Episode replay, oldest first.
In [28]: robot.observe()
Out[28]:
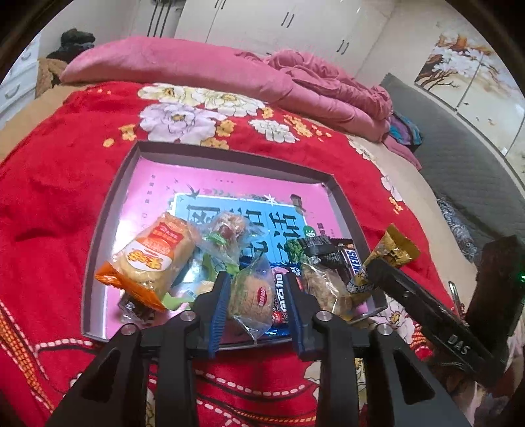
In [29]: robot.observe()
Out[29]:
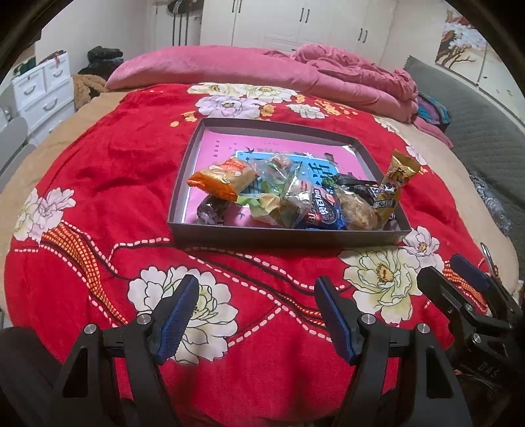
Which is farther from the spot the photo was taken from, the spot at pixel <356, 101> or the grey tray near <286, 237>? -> the spot at pixel <356, 101>
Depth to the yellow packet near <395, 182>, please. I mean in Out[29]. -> 20.0 centimeters
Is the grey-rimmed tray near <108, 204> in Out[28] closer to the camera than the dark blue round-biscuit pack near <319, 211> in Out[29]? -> yep
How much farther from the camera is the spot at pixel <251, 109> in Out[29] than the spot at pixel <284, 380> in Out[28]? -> 24.4 centimeters
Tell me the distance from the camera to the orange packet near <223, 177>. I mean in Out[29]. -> 19.0 centimeters
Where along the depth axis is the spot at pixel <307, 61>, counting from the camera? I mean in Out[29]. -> 72.9 centimeters
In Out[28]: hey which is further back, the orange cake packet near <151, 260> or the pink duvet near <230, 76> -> the pink duvet
